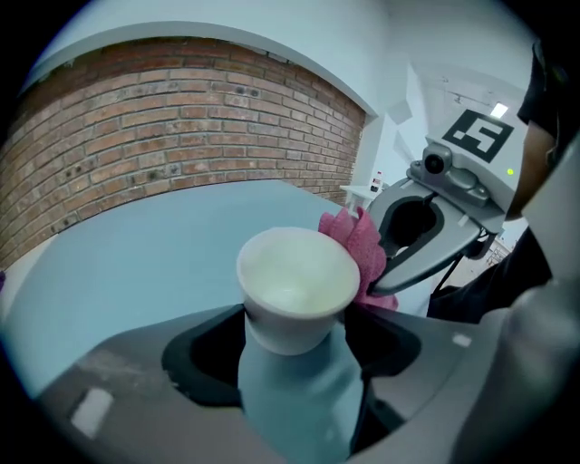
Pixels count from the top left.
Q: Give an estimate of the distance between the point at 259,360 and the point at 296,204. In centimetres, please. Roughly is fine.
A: 40
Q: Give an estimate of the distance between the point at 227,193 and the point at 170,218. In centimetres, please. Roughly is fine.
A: 22
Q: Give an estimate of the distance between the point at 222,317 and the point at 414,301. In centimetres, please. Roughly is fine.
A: 26
